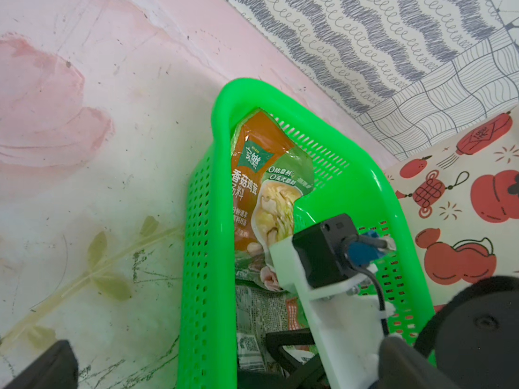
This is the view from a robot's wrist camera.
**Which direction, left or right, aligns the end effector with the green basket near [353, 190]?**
Easy: right.

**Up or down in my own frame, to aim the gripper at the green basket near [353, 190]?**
The gripper should go down.

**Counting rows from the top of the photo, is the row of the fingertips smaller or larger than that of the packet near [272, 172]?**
The row number is larger for the fingertips.

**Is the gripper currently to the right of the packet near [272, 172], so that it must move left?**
No.

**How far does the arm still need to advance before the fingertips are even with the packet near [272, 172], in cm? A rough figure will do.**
I'd say 22 cm.

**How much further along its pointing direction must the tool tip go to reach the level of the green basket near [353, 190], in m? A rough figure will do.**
Approximately 0.26 m.

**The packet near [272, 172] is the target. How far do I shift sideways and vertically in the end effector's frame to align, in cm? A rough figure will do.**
Go 5 cm to the right and 5 cm down.

